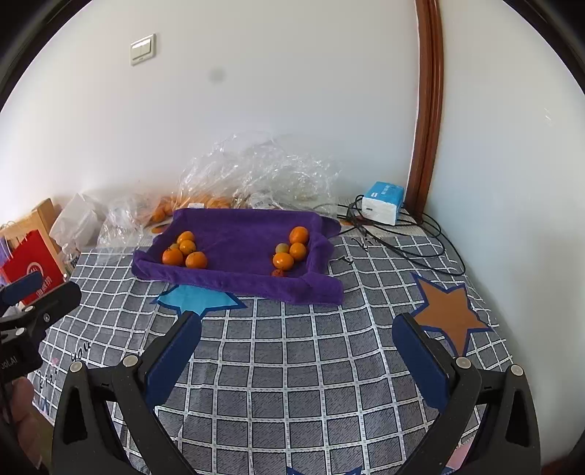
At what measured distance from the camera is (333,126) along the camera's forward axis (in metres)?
0.534

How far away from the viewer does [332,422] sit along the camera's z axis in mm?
196

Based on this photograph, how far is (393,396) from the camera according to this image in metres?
0.207

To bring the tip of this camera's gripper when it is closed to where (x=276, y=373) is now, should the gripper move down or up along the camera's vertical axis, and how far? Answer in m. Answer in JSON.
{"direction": "down", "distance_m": 0.117}

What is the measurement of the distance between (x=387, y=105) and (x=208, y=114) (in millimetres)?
488

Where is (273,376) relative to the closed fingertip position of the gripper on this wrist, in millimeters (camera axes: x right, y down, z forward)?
(-30, 120, 114)

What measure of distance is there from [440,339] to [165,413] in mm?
387

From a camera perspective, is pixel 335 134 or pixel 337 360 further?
pixel 335 134

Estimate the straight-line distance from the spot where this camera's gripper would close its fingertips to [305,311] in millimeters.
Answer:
206

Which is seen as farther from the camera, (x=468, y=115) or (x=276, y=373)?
(x=468, y=115)

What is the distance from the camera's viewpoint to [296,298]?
13.10 inches

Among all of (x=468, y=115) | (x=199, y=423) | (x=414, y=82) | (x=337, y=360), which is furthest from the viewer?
(x=414, y=82)

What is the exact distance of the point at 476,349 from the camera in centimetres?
24.0

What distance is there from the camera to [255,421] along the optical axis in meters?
0.197

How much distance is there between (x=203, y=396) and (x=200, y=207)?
44.5 centimetres

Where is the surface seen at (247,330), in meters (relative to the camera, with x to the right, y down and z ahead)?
(-0.070, 0.116, 0.300)

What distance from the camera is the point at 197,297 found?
0.345 meters

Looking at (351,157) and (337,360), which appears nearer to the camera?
(337,360)

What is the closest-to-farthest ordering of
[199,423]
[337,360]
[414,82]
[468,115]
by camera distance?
1. [199,423]
2. [337,360]
3. [468,115]
4. [414,82]

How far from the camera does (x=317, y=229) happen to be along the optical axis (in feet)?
1.459

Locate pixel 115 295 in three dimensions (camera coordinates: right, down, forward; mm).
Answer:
(-356, 91, 331)

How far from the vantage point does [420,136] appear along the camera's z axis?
20.36 inches

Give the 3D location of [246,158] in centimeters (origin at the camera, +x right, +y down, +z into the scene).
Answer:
(-13.1, -23.4, 54.4)

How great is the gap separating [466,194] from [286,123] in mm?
491

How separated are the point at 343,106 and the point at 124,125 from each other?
2.136 feet

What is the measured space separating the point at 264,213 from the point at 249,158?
0.557 ft

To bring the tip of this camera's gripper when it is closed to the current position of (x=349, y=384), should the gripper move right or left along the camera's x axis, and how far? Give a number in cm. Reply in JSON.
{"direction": "right", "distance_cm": 6.2}
